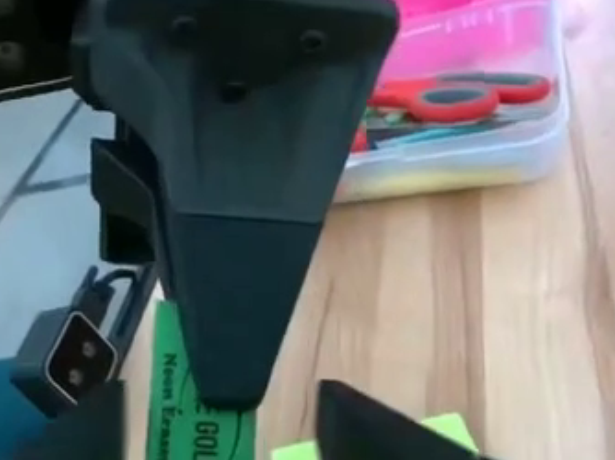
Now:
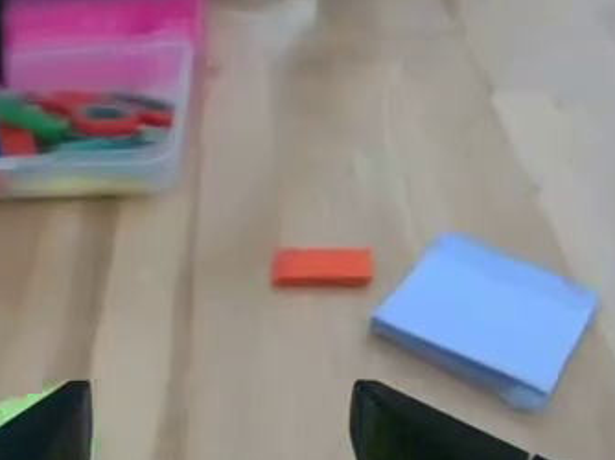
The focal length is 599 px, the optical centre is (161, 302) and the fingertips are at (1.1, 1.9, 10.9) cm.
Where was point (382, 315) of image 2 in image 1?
out of view
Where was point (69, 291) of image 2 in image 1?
[432, 300]
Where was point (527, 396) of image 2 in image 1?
out of view
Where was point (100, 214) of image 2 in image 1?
[453, 210]
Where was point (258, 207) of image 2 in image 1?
out of view
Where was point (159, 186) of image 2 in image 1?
[541, 171]
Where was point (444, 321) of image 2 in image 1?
out of view
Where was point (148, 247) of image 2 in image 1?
[531, 244]
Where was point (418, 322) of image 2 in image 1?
out of view
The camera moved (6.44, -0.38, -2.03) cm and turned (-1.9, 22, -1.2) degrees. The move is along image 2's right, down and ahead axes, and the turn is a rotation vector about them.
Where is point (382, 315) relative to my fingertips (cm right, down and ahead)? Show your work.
Same point in image 1: out of view, so can't triangulate
Depth by eye ≈ 27.6 cm
Right of the camera = (x - centre x) · depth / focal length = (382 - 161) · 27.6 / 599 = 10.2 cm
Down from the camera = (y - centre y) · depth / focal length = (315 - 302) · 27.6 / 599 = 0.6 cm
Offset = (right, down, depth) - fingertips = (10.2, 0.6, 27.6) - (1.1, 1.9, 10.9) = (9.1, -1.3, 16.7) cm
If I closed now, would that point be between the fingertips? no
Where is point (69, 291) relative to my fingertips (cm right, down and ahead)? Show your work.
Same point in image 1: (432, 300)
Lens distortion: small
Without the rotation = (432, 300) rotated by (1.9, -22, 1.2) degrees = (186, 284)
Parallax in x = 186 - 69 = 117 px
Pixels from centre = 186 - 161 = 25 px
Depth = (focal length · move right - pixels from centre · move ahead) / parallax = (599 · 6.44 - 25 · (-2.03)) / 117 = (3857.56 - (-50.75)) / 117 = 3908.31 / 117 = 33.4 cm
Right of the camera = (x - centre x) · depth / focal length = (69 - 161) · 33.4 / 599 = -5.1 cm
Down from the camera = (y - centre y) · depth / focal length = (291 - 302) · 33.4 / 599 = -0.6 cm
Offset = (right, down, depth) - fingertips = (-5.1, -0.6, 33.4) - (1.1, 1.9, 10.9) = (-6.2, -2.5, 22.5) cm
If I closed now, would that point be between the fingertips? no
